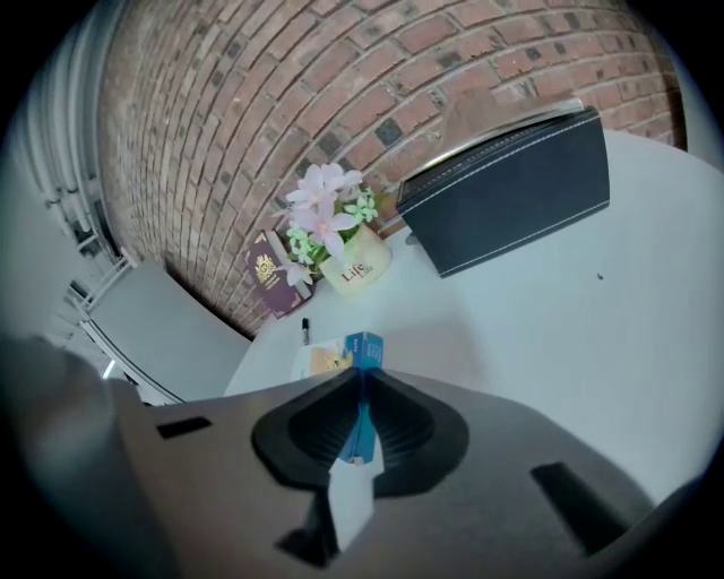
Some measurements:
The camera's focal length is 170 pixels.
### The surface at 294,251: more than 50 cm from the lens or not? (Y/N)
N

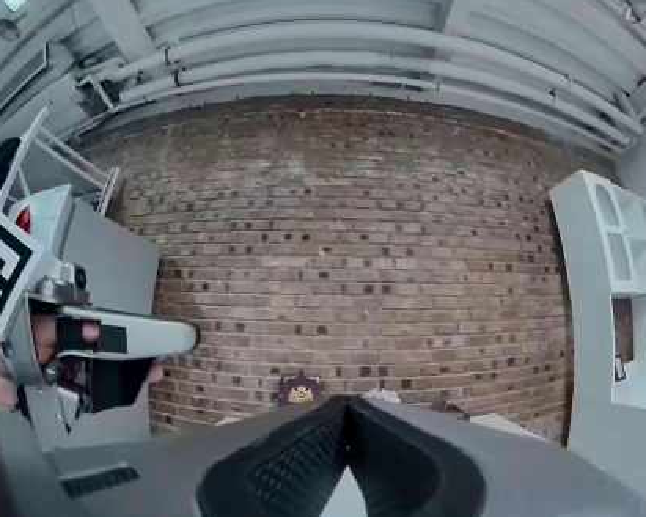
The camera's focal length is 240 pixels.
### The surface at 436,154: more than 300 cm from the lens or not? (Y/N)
N

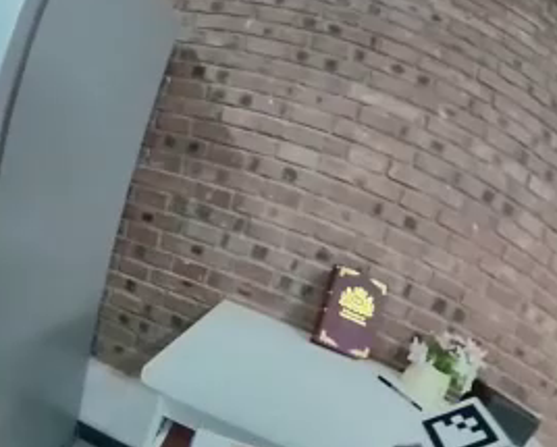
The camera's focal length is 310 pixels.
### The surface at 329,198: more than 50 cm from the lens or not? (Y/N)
Y

